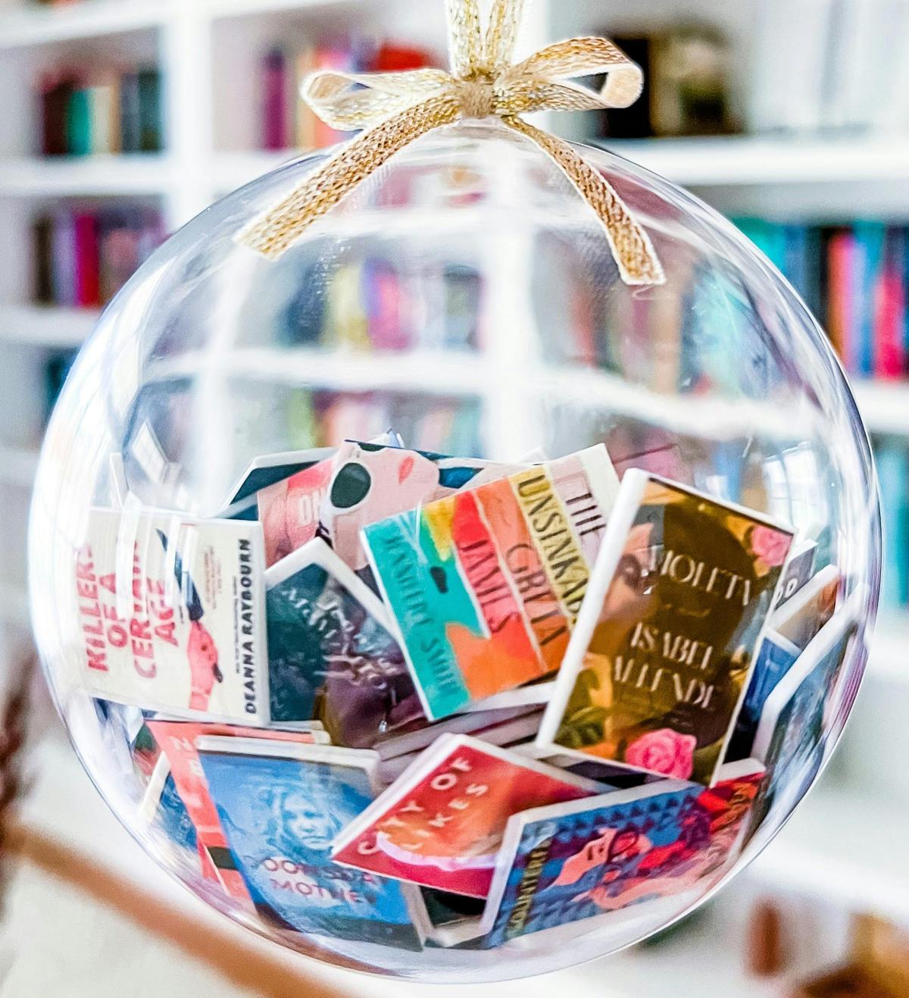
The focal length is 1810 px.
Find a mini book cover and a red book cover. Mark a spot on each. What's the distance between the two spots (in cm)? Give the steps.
Mini book cover: at (666, 632), depth ≈ 17.2 cm
Red book cover: at (453, 814), depth ≈ 17.2 cm
Difference in the image plane ≈ 2.7 cm
Depth difference = 17.2 - 17.2 = 0.0 cm
Straight-line distance = √(difference in the image plane² + depth difference²) = √(2.7² + 0.0²) = 2.7 cm
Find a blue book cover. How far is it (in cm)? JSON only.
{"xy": [616, 852], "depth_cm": 17.6}
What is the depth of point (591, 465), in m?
0.188
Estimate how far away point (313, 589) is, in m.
0.172
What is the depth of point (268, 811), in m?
0.175
